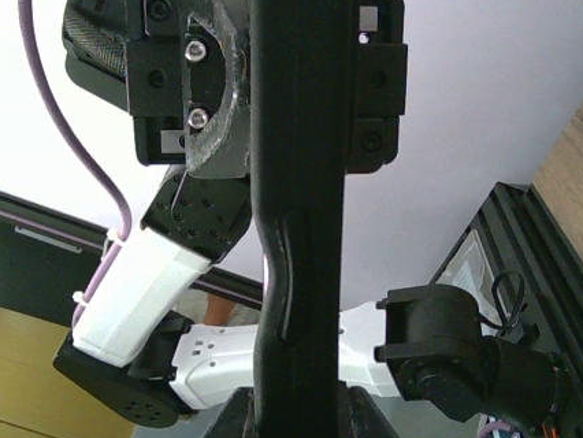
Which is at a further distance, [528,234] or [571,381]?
[528,234]

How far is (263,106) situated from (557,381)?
0.429 metres

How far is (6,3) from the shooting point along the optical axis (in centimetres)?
60.1

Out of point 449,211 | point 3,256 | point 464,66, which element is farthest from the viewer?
point 3,256

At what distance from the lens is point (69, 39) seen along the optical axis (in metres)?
0.264

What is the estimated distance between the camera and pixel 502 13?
1.891 ft

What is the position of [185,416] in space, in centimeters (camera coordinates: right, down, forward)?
(-9.4, 17.5, 46.8)

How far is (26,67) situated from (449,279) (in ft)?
1.960

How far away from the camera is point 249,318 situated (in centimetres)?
81.8

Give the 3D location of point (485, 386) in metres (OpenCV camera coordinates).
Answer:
(0.147, 0.127, 0.401)

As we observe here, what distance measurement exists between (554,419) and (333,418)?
0.406 meters

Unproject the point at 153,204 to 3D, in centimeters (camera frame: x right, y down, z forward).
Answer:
(-8.9, -0.9, 34.4)

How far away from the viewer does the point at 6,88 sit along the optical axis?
2.179 feet

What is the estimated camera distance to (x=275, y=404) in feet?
0.252

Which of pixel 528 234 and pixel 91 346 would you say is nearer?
pixel 91 346

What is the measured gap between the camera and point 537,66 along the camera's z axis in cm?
60.3

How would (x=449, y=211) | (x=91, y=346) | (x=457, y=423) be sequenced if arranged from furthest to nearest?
(x=449, y=211)
(x=457, y=423)
(x=91, y=346)

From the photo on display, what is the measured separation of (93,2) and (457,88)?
477mm

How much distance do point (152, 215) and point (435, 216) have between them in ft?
1.554

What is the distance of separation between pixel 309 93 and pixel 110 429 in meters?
3.821

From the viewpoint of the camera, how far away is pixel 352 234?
0.757 m

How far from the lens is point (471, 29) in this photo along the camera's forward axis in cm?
58.9

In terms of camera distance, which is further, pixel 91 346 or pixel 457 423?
pixel 457 423
